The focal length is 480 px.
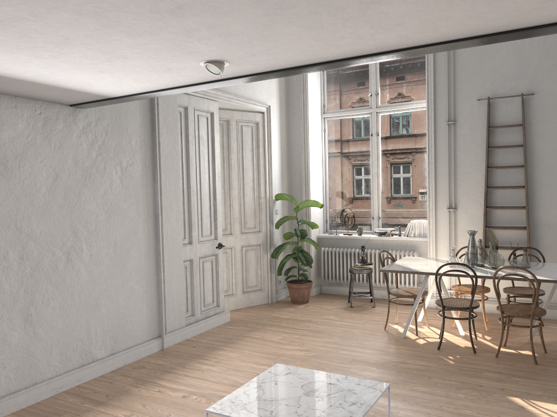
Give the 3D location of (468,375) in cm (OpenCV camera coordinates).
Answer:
(167, 144, 424)

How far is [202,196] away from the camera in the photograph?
5834 mm

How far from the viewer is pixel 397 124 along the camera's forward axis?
729 cm

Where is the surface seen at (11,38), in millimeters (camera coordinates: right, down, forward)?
(-1328, -870, 2402)

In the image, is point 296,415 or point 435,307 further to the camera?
point 435,307

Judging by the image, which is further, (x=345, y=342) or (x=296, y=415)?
(x=345, y=342)

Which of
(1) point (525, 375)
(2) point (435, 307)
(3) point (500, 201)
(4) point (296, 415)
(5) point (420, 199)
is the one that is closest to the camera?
(4) point (296, 415)

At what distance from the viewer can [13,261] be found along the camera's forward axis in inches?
149

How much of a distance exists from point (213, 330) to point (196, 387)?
1678 mm

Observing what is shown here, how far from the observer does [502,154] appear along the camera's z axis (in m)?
6.14

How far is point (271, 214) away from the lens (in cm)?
715

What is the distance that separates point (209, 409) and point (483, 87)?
5.33 m

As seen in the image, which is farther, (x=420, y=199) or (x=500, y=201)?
(x=420, y=199)

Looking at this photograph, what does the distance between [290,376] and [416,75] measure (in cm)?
532

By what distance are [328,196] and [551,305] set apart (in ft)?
11.5

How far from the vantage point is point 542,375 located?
4201 mm

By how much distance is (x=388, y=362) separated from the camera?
15.1 feet

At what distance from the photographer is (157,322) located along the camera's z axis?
5135 mm

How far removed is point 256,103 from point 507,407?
4811mm

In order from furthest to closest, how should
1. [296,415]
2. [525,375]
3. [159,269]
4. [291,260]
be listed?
1. [291,260]
2. [159,269]
3. [525,375]
4. [296,415]

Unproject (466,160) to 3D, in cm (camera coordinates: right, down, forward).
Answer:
(248, -68, 636)

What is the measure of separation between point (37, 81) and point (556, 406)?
4.43m

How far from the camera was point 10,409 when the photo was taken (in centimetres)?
372
